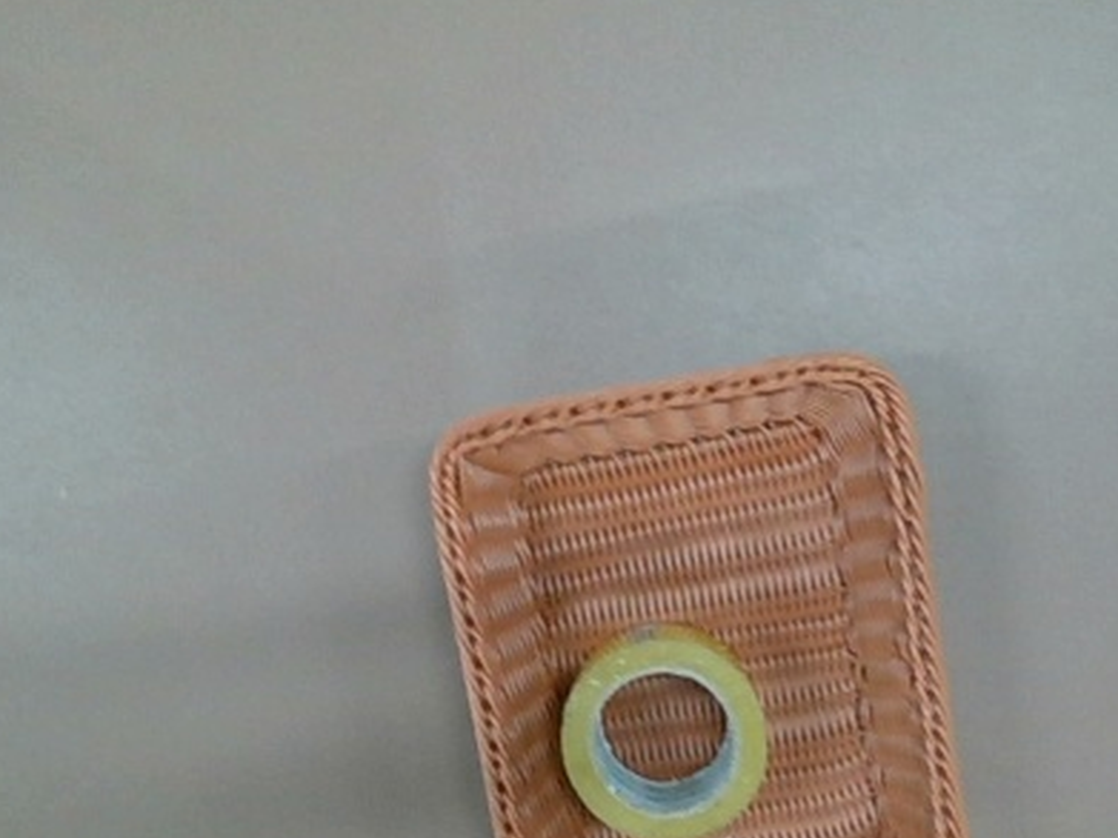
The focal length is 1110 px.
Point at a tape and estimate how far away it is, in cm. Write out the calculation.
Location: (653, 810)
Endpoints: (615, 641), (709, 830)
Size in pixels = √((709 - 615)² + (830 - 641)²) = 211 px
Real size ≈ 10.9 cm
Depth = focal length × real size / size in pixels = 1110 × 10.9 / 211 = 57.3 cm
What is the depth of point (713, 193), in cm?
56.6
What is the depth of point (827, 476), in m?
0.580
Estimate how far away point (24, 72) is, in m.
0.575
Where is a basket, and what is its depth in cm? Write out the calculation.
Location: (741, 504)
Endpoints: (478, 737), (938, 657)
Size in pixels = √((938 - 478)² + (737 - 657)²) = 467 px
Real size ≈ 23.2 cm
Depth = focal length × real size / size in pixels = 1110 × 23.2 / 467 = 55.1 cm
